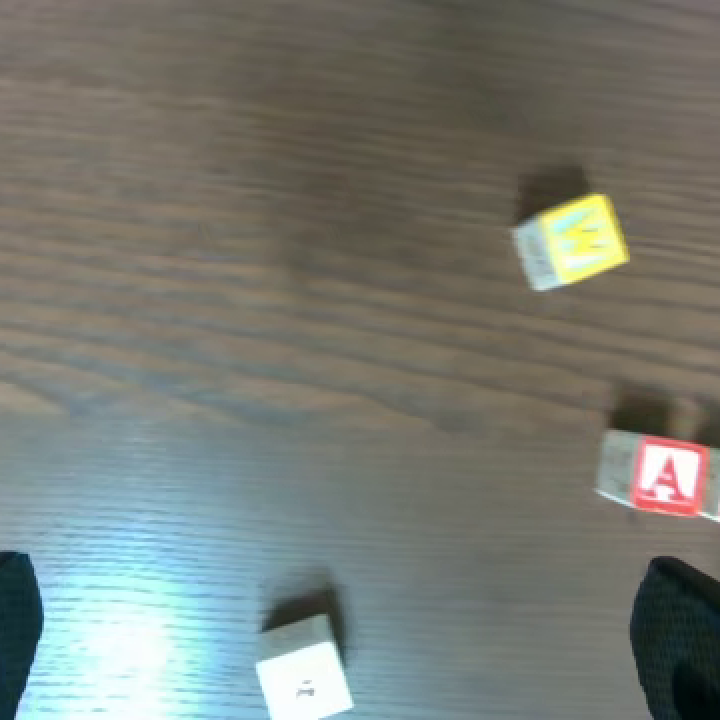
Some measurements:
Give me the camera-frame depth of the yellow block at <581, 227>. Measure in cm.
26.3 cm
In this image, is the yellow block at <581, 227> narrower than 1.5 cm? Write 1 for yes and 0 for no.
0
